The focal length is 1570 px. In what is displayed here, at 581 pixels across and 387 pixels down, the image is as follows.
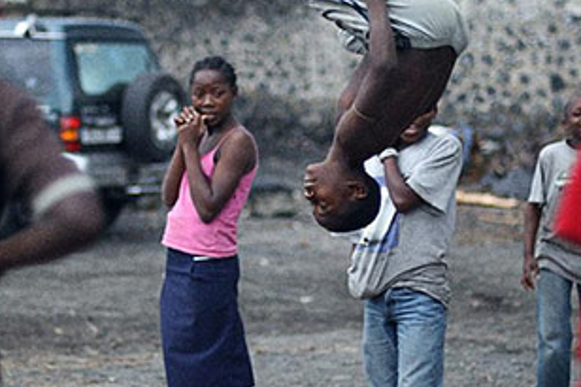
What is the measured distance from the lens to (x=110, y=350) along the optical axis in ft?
34.7

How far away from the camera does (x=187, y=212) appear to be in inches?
270

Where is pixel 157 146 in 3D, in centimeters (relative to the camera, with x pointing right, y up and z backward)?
(-133, 47, -1566)

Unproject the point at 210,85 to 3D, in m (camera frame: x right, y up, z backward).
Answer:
(-0.35, 0.47, -6.80)

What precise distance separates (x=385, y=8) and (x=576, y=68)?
16103 mm

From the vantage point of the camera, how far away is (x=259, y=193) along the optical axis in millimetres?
18842

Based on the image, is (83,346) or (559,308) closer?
(559,308)

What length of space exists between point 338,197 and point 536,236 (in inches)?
126

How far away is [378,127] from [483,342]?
241 inches

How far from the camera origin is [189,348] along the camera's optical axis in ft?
22.3

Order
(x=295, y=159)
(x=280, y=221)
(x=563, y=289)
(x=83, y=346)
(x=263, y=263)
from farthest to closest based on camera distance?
(x=295, y=159), (x=280, y=221), (x=263, y=263), (x=83, y=346), (x=563, y=289)

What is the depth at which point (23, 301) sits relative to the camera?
12568 millimetres

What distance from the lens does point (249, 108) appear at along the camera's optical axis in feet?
73.3

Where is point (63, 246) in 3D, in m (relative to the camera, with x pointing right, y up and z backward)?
(-0.42, -0.10, -2.86)

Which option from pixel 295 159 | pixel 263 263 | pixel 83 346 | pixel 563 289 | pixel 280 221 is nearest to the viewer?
pixel 563 289

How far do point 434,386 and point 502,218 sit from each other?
12.1 metres

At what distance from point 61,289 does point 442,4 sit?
852 centimetres

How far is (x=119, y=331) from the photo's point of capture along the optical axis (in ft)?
37.1

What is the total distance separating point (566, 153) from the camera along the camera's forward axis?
848cm

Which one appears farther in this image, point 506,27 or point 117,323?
point 506,27

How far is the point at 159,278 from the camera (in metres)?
13.8

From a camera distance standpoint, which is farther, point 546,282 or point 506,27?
point 506,27

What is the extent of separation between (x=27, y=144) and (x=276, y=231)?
47.2 feet
